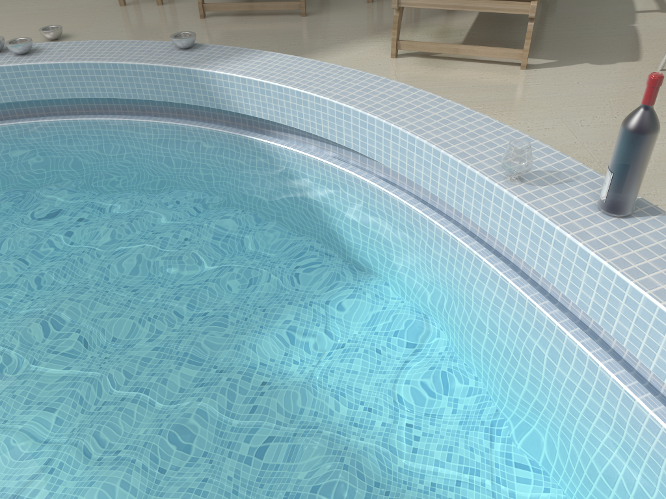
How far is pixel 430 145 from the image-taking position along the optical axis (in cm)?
220

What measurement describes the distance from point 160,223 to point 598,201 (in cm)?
169

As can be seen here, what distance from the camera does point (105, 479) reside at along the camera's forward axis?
152cm

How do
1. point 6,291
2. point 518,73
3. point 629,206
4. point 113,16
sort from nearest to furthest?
point 629,206, point 6,291, point 518,73, point 113,16

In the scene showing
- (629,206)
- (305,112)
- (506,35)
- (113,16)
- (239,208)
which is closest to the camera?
(629,206)

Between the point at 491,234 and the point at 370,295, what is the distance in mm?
489

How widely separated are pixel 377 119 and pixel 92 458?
1625 mm

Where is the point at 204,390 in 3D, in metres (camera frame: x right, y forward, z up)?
(-0.39, 1.74, -0.42)

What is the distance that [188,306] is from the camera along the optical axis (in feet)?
6.67

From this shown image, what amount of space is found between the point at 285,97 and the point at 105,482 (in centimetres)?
186

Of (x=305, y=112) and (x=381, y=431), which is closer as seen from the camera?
(x=381, y=431)

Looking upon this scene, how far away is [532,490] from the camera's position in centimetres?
145

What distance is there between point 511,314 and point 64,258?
1.71 metres

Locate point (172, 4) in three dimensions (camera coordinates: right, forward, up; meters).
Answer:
(-1.17, 4.21, 1.79)

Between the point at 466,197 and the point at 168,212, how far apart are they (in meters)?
1.27

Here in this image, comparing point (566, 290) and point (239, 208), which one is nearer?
point (566, 290)

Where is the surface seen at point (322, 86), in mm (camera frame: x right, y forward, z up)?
(-47, 2692, 764)

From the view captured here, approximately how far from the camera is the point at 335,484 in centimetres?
148

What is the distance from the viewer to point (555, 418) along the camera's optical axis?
5.30ft

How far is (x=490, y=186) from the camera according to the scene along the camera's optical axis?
199cm

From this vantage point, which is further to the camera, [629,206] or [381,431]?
[629,206]

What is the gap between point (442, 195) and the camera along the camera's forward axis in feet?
7.40

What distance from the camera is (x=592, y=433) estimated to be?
61.9 inches
